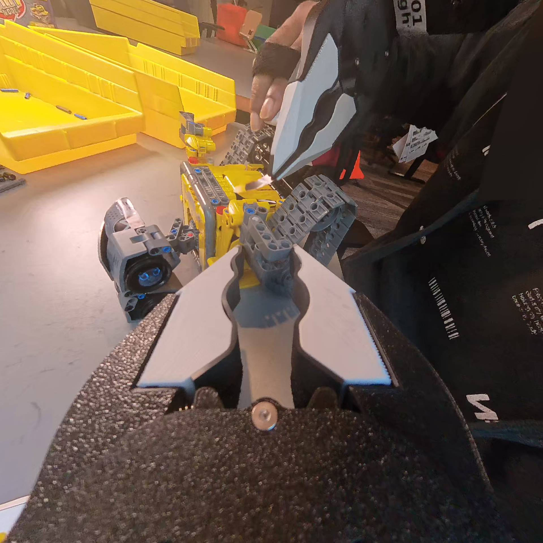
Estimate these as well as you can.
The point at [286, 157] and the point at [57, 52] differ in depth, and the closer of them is the point at [286, 157].
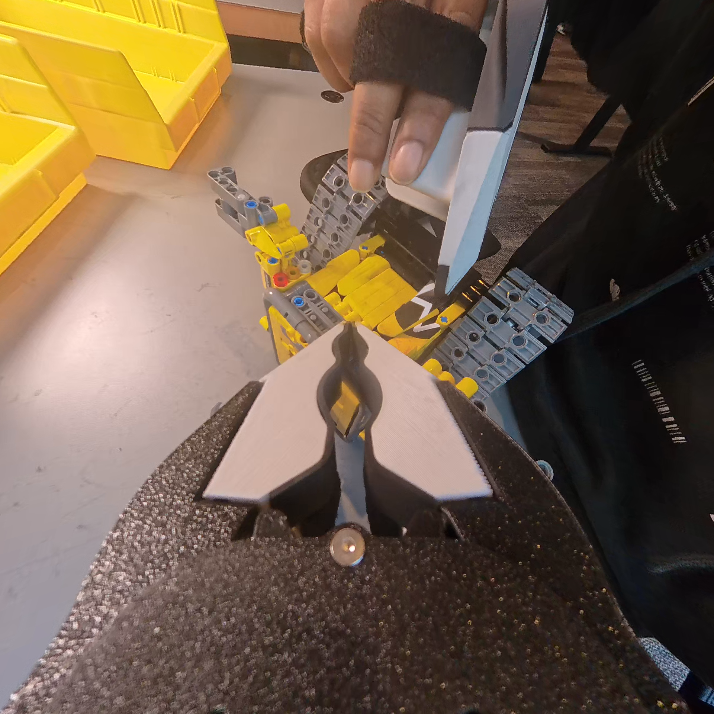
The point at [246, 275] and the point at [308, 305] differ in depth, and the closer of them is the point at [308, 305].
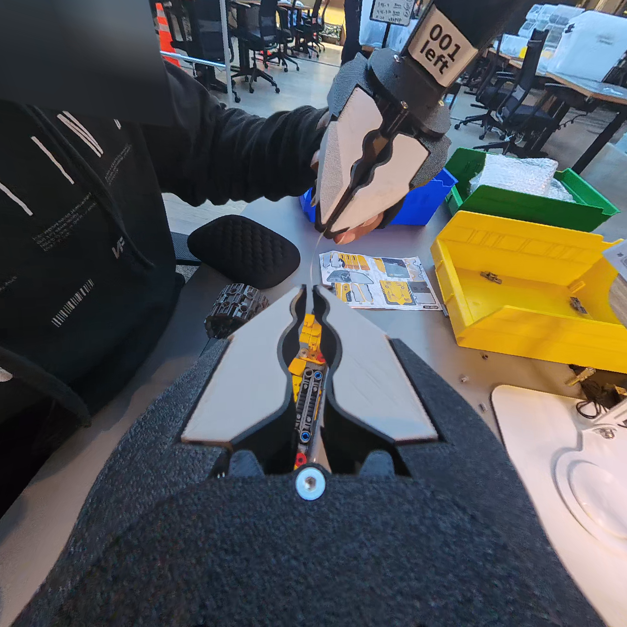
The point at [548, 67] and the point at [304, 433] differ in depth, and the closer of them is the point at [304, 433].
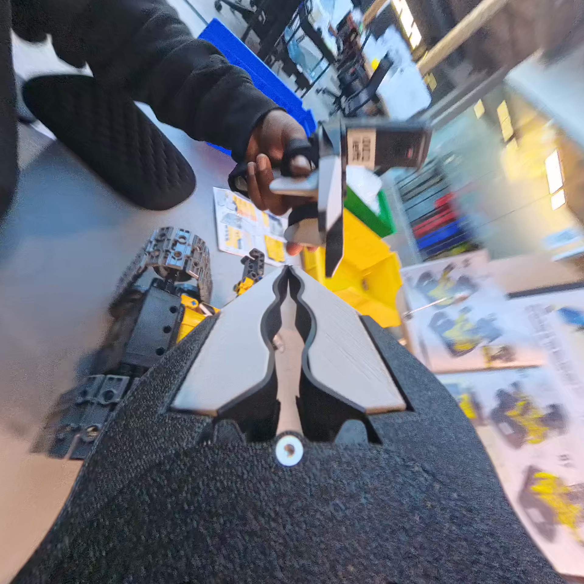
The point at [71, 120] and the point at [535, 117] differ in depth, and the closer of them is the point at [71, 120].
